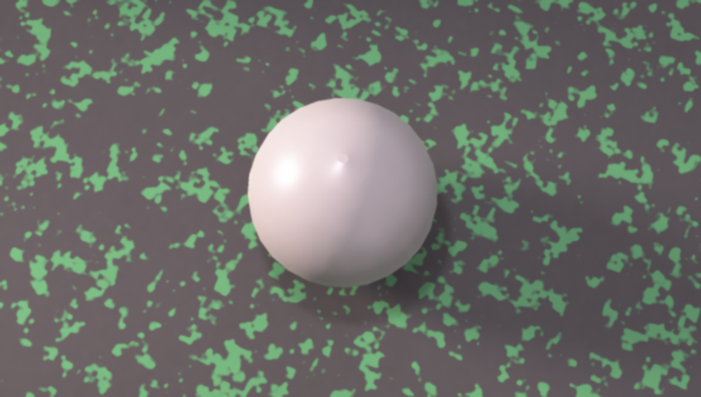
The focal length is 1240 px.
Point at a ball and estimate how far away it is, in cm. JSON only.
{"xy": [342, 193], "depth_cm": 43.8}
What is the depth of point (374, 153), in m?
0.443
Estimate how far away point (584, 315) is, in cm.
49.6
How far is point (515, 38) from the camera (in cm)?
53.7
